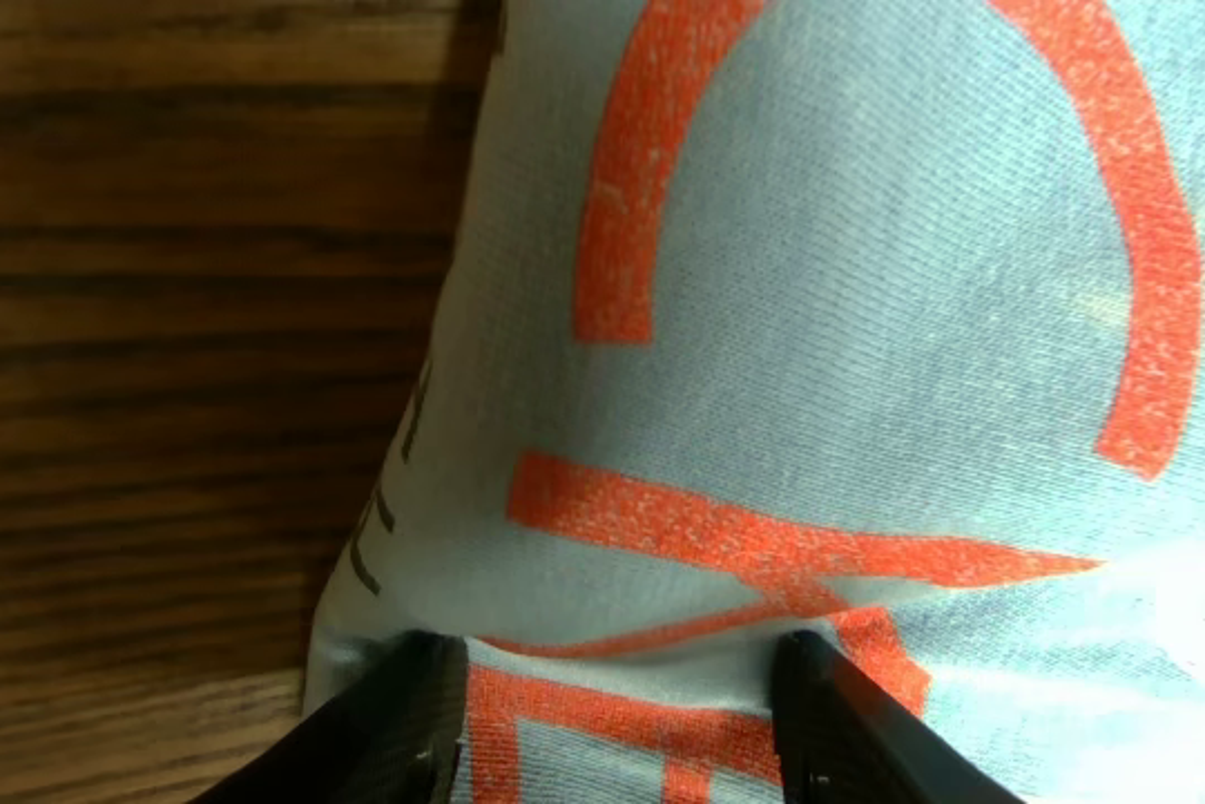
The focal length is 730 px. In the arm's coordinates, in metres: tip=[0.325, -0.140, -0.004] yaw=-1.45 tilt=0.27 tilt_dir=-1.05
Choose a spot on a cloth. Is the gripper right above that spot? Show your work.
Cloth: at (875, 383)
Spot straight below the gripper: (615, 660)
Gap right in the picture ≈ 0.024 m
Gap up in the picture ≈ 0.040 m
Picture right, in the arm's axes = (cos(yaw), sin(yaw)) = (cos(-1.45), sin(-1.45)) = (0.121, -0.993)
Picture up, in the arm's axes = (-sin(yaw), cos(yaw)) = (0.993, 0.121)
Move = gap right × picture right + gap up × picture up = 0.024 × (0.121, -0.993) + 0.040 × (0.993, 0.121) = (0.043, -0.019) m
Goal = tip + move = (0.325, -0.140) + (0.043, -0.019) = (0.368, -0.159) m
Length of the move = √(0.043² + (-0.019)²) = 0.047 m
Lined up (within 0.02 m)? 0.047 ≥ 0.02, so no
